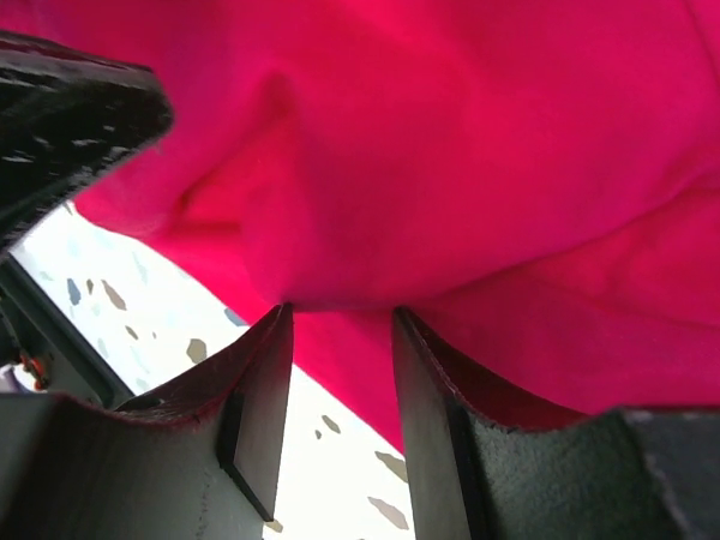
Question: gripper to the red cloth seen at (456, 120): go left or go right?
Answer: Right.

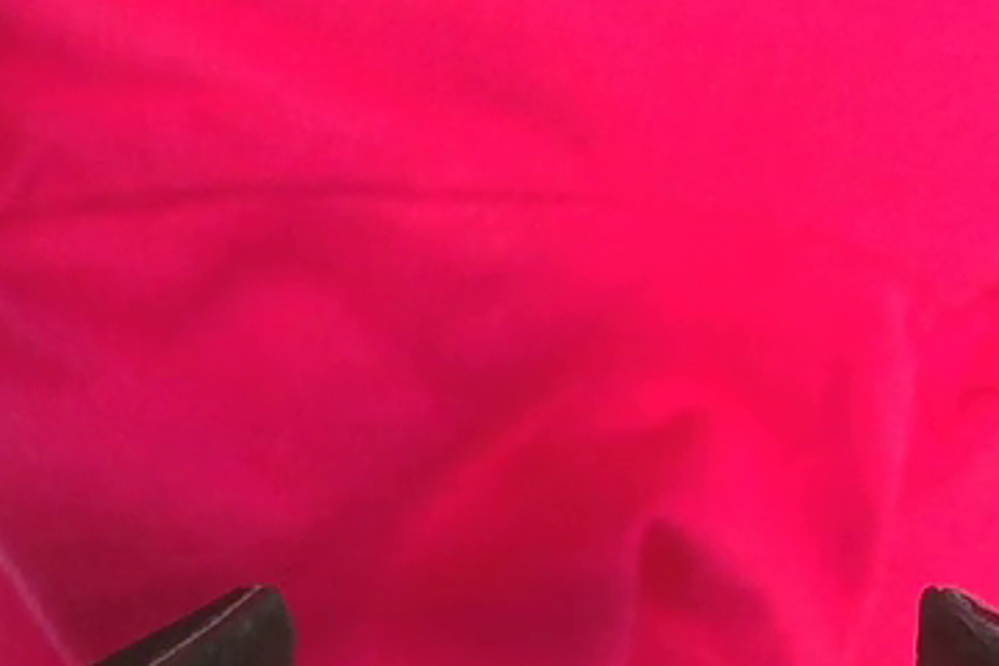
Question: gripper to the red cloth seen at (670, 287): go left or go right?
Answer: Right.

